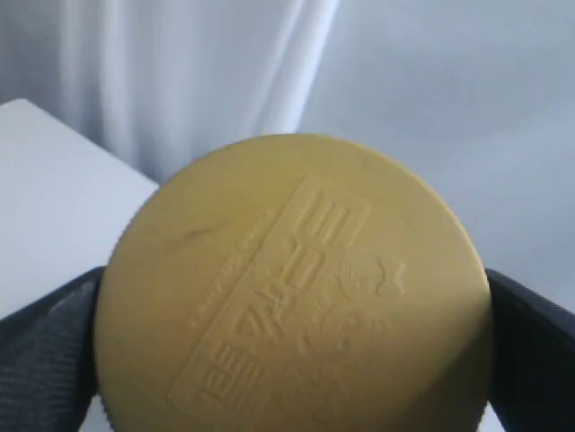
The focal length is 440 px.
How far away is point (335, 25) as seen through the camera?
68.9 cm

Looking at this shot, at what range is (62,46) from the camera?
0.95m

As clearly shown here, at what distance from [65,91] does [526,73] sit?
0.93 metres

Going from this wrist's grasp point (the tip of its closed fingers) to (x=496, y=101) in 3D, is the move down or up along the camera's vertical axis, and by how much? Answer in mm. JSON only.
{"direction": "up", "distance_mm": 165}

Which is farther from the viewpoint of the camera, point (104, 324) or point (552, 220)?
point (552, 220)

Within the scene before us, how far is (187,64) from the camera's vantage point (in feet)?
2.76

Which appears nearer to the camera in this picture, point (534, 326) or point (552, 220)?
point (534, 326)

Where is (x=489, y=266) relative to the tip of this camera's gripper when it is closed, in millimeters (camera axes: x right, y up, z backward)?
(327, -77, -603)

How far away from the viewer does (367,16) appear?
0.65 metres

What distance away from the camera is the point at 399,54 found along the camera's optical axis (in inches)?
25.70

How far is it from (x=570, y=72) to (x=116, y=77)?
789 mm

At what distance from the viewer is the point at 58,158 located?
2.954 ft

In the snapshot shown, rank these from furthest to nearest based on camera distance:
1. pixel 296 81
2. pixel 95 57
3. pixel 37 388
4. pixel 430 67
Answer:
1. pixel 95 57
2. pixel 296 81
3. pixel 430 67
4. pixel 37 388

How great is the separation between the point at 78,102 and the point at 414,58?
2.497 ft

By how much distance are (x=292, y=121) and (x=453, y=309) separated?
2.391ft

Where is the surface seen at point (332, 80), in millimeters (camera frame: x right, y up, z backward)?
(77, 195, -738)

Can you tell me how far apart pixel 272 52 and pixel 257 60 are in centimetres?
3.7

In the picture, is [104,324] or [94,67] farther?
[94,67]

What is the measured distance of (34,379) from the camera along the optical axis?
0.08 metres

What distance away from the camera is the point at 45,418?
8.4 centimetres

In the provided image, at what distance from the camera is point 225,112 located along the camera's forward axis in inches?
34.11

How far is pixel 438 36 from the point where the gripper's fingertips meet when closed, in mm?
590

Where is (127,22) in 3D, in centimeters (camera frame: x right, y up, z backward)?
(-30.4, 33.4, -85.3)

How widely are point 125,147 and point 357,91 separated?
0.56 meters

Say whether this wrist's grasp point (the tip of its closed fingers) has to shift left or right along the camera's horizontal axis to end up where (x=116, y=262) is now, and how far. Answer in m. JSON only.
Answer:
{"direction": "left", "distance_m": 0.040}

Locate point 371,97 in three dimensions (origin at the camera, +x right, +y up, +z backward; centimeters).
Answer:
(13.6, 16.1, -71.0)

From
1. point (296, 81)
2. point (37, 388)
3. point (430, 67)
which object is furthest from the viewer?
point (296, 81)
